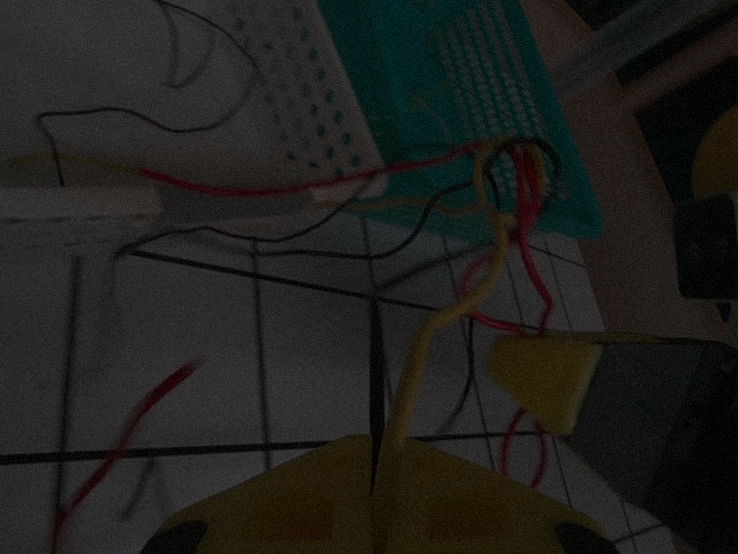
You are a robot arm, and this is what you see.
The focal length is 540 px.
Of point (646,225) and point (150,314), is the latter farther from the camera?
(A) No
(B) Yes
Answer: A
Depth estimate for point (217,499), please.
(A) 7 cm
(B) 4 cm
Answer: A
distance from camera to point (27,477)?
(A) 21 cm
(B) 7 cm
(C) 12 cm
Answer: A
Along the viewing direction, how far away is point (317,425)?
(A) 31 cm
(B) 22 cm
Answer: A
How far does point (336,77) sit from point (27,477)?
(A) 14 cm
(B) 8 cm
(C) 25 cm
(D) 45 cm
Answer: C
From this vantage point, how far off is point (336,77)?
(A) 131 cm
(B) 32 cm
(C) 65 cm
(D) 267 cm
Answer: B
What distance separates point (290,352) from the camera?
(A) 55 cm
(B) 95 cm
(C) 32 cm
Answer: C
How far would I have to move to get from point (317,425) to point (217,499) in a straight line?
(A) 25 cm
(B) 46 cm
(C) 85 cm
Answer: A
